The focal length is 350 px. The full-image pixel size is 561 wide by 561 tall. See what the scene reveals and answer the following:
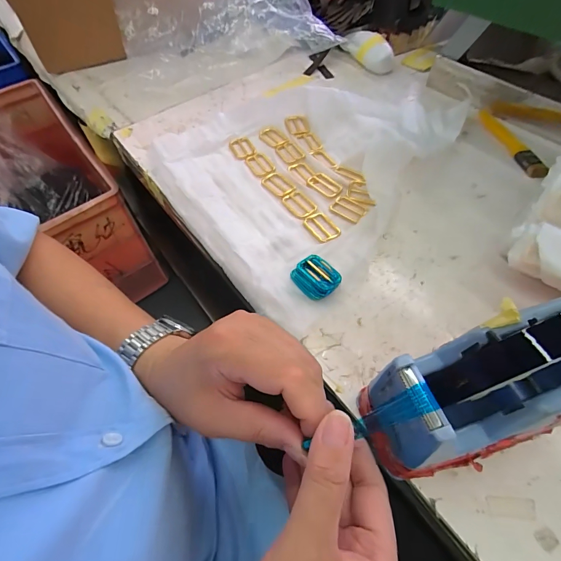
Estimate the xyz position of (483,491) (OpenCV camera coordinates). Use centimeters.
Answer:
(15.4, 15.9, 26.5)

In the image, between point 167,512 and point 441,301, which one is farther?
point 441,301

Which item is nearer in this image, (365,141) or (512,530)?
(512,530)

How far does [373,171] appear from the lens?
0.446 m

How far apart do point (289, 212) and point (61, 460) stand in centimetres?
33.8

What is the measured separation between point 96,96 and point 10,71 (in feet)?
4.014

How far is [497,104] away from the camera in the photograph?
1.766ft

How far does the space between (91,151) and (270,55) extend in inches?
25.79

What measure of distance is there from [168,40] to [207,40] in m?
0.068

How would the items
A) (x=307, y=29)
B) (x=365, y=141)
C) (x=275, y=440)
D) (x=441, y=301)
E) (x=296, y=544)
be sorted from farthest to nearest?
(x=307, y=29)
(x=365, y=141)
(x=441, y=301)
(x=275, y=440)
(x=296, y=544)

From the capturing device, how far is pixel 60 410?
198mm

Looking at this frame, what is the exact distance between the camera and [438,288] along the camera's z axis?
36.9 cm

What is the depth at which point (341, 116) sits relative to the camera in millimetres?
531

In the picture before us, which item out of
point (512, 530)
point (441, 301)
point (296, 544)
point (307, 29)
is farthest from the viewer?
point (307, 29)

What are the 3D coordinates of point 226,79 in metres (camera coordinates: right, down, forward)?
(-0.099, -0.366, 0.638)

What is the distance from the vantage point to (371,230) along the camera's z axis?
410 millimetres

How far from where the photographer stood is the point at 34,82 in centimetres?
135.7

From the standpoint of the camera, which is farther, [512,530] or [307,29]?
[307,29]

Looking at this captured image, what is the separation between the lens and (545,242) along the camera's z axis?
1.050ft

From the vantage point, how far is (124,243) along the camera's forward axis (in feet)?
3.718

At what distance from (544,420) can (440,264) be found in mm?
193

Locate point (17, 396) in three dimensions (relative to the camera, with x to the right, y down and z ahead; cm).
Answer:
(-13.2, 5.8, 17.7)

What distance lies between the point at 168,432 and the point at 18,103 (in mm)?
1692
